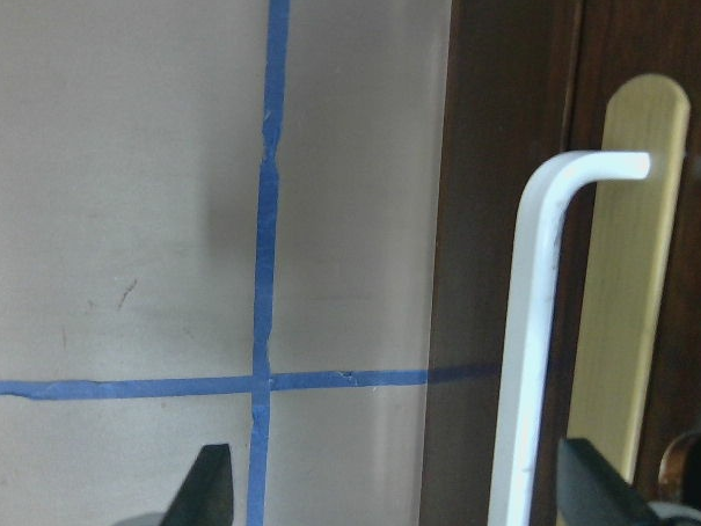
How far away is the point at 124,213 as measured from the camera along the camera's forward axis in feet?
0.891

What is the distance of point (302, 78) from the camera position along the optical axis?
0.903 feet

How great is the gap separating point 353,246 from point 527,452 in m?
0.144

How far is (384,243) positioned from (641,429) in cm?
17.1

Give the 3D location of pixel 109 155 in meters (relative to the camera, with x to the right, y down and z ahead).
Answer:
(-0.119, -0.053, 0.264)

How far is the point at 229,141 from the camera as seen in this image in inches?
10.81

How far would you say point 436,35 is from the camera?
0.285 meters

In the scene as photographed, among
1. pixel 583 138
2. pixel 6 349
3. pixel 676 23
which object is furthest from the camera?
pixel 6 349

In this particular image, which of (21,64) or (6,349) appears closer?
(21,64)

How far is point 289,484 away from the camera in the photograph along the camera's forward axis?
1.062ft

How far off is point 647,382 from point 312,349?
0.187 metres

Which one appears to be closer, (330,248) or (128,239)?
(128,239)

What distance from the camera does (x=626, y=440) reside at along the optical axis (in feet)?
0.530

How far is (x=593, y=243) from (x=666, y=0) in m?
0.072

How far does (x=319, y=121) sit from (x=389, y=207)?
0.061m

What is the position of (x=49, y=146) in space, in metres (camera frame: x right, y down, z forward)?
(-0.145, -0.056, 0.257)

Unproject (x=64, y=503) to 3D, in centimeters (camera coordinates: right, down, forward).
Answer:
(-15.8, 13.3, 29.7)

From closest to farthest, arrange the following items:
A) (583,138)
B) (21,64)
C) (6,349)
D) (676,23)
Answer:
1. (676,23)
2. (583,138)
3. (21,64)
4. (6,349)

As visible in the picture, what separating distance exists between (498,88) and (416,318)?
0.461 feet

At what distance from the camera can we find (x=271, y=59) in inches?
10.64

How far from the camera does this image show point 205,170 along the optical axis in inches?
10.83

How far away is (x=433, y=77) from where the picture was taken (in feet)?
0.951
